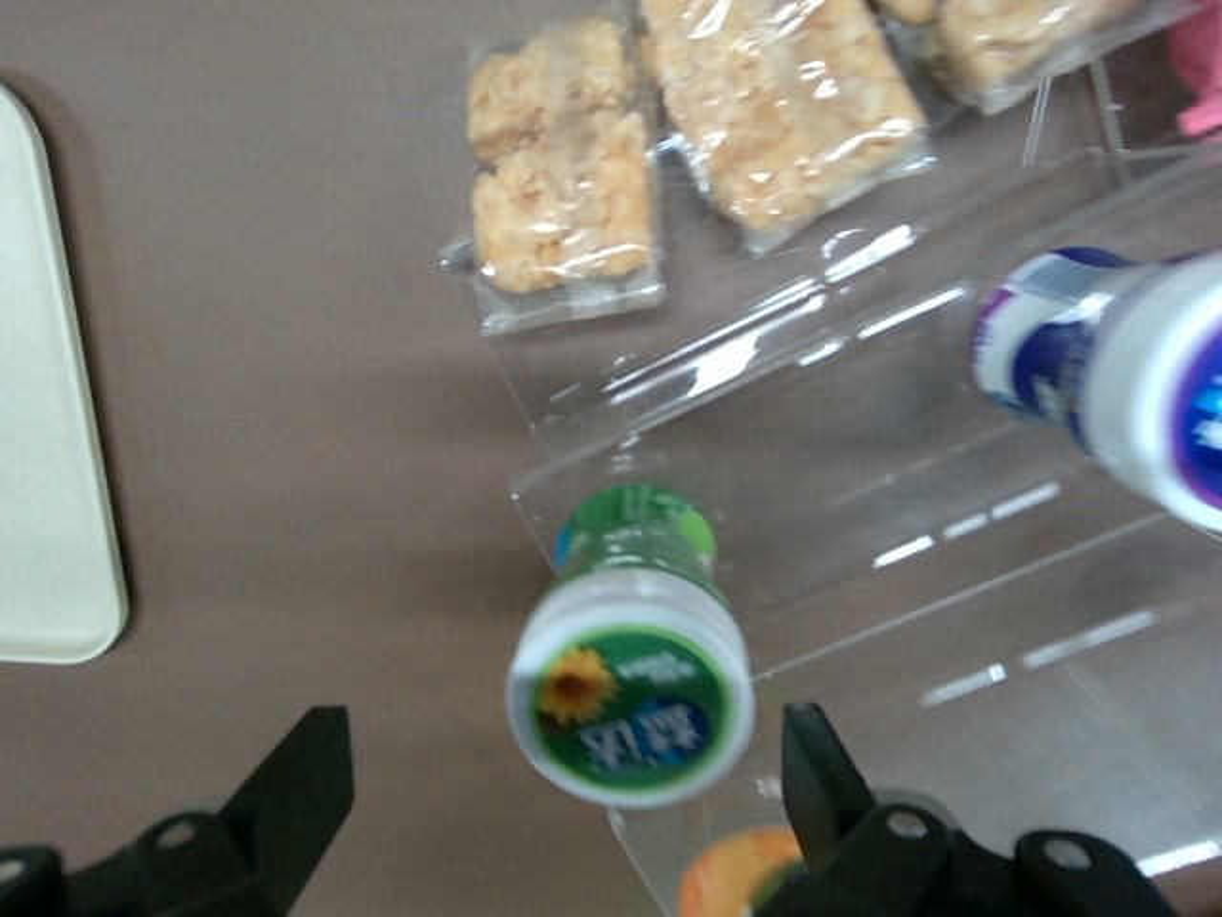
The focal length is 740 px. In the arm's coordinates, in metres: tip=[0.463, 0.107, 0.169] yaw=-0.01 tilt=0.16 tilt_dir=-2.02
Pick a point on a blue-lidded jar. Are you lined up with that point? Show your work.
Blue-lidded jar: at (1127, 383)
Going straight down, the gripper lands at: (577, 692)
Error right in the picture ≈ 0.109 m
Error up in the picture ≈ 0.067 m
Picture right, in the arm's axes = (cos(yaw), sin(yaw)) = (cos(-0.01), sin(-0.01)) = (1.000, -0.010)
Picture up, in the arm's axes = (-sin(yaw), cos(yaw)) = (0.010, 1.000)
Move = error right · picture right + error up · picture up = 0.109 · (1.000, -0.010) + 0.067 · (0.010, 1.000) = (0.110, 0.066) m
Target = tip + move = (0.463, 0.107) + (0.110, 0.066) = (0.573, 0.173) m
Length of the move = √(0.110² + 0.066²) = 0.128 m
Lined up (within 0.02 m)? 0.128 ≥ 0.02, so no
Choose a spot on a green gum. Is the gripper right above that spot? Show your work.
Green gum: at (629, 673)
Going straight down, the gripper lands at: (577, 692)
Error right in the picture ≈ 0.011 m
Error up in the picture ≈ 0.005 m
Picture right, in the arm's axes = (cos(yaw), sin(yaw)) = (cos(-0.01), sin(-0.01)) = (1.000, -0.010)
Picture up, in the arm's axes = (-sin(yaw), cos(yaw)) = (0.010, 1.000)
Move = error right · picture right + error up · picture up = 0.011 · (1.000, -0.010) + 0.005 · (0.010, 1.000) = (0.011, 0.005) m
Target = tip + move = (0.463, 0.107) + (0.011, 0.005) = (0.474, 0.112) m
Length of the move = √(0.011² + 0.005²) = 0.012 m
Lined up (within 0.02 m)? 0.012 < 0.02, so yes
